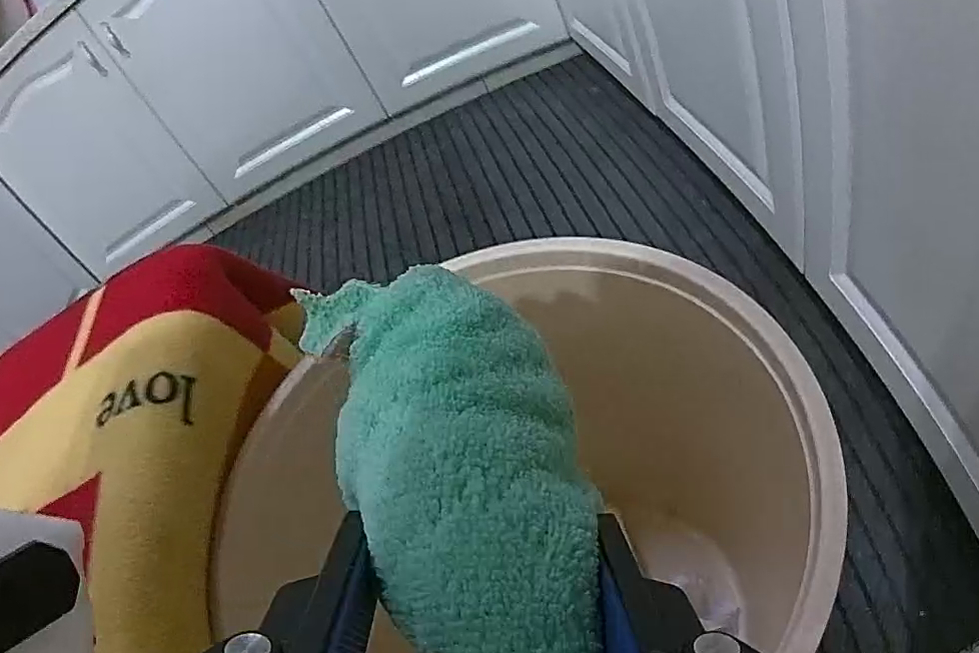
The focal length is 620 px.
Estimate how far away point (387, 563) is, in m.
0.11
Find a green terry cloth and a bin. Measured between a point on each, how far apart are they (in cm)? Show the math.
Green terry cloth: pixel (463, 447), depth ≈ 10.9 cm
Bin: pixel (794, 387), depth ≈ 20.1 cm
Offset in the image plane ≈ 11.8 cm
Depth offset = 20.1 − 10.9 = 9.2 cm
Total distance = √(offset in the image plane² + depth offset²) = √(11.8² + 9.2²) = 15.0 cm
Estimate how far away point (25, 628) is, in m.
0.10
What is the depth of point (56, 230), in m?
1.33
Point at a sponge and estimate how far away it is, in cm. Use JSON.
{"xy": [3, 537], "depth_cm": 11.1}
